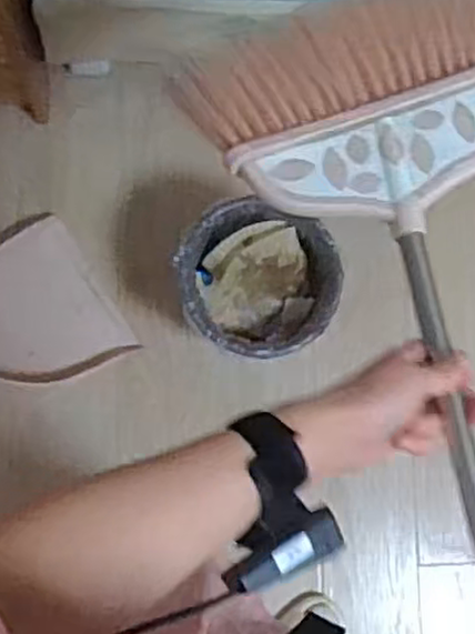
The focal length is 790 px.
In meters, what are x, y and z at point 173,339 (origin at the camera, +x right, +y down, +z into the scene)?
(-0.107, 0.038, 1.337)

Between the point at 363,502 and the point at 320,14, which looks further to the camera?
the point at 363,502

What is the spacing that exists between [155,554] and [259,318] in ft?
2.781

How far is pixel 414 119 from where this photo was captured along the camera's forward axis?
22.36 inches

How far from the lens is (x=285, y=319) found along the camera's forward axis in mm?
1237

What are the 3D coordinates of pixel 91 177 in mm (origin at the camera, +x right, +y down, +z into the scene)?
(-239, -230, 1321)

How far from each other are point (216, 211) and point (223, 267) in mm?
83

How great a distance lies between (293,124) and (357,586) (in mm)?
954

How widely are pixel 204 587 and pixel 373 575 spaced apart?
0.903 m

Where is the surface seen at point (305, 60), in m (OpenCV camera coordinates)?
(0.050, -0.187, 0.577)

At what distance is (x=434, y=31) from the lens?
1.893 ft

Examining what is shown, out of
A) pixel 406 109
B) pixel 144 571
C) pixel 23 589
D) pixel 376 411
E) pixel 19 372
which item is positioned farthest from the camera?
pixel 19 372

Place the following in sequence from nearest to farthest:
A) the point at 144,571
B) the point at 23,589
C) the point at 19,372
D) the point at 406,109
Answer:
the point at 23,589 → the point at 144,571 → the point at 406,109 → the point at 19,372

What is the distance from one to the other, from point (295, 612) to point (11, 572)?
1011 mm

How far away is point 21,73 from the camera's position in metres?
1.232

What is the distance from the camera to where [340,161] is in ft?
1.846

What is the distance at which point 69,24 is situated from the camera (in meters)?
1.359

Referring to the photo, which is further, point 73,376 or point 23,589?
point 73,376

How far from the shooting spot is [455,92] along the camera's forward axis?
57.0 centimetres

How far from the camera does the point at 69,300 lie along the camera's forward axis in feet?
4.315

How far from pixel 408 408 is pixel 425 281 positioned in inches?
3.79

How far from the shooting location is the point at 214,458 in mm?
417

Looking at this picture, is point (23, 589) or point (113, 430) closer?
point (23, 589)
